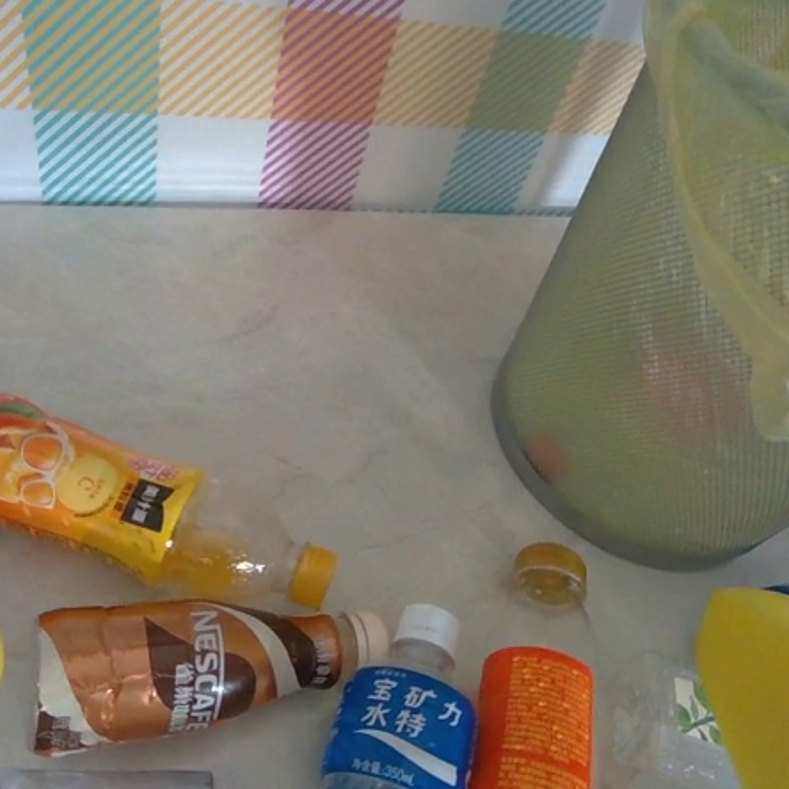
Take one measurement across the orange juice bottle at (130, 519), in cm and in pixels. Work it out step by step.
Physical size ~ 5.3 cm
Edge pixels: (116, 560), (154, 457)
Size in the image = sqrt((154 - 116)**2 + (560 - 457)**2) = 110 px
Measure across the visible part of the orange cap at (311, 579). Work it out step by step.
Physical size ~ 3.0 cm
Edge pixels: (302, 605), (323, 548)
Size in the image = sqrt((323 - 302)**2 + (605 - 548)**2) = 61 px
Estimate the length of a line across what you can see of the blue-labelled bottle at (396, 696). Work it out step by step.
Physical size ~ 5.4 cm
Edge pixels: (343, 696), (466, 696)
Size in the image = 466 - 343 = 123 px
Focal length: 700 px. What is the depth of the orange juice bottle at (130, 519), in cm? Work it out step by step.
Depth = focal length * physical size / size in the image = 700 * 5.3 / 110 = 33.7 cm
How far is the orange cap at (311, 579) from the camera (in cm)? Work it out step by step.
Depth = focal length * physical size / size in the image = 700 * 3.0 / 61 = 34.4 cm
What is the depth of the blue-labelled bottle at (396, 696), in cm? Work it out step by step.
Depth = focal length * physical size / size in the image = 700 * 5.4 / 123 = 30.7 cm
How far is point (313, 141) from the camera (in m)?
0.579
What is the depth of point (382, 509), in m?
0.431
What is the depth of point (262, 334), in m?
0.506
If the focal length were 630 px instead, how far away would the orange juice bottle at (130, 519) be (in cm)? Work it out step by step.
Depth = focal length * physical size / size in the image = 630 * 5.3 / 110 = 30.4 cm
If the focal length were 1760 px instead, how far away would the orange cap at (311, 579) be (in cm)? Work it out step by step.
Depth = focal length * physical size / size in the image = 1760 * 3.0 / 61 = 86.6 cm
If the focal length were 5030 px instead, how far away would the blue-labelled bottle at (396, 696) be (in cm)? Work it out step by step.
Depth = focal length * physical size / size in the image = 5030 * 5.4 / 123 = 220.8 cm
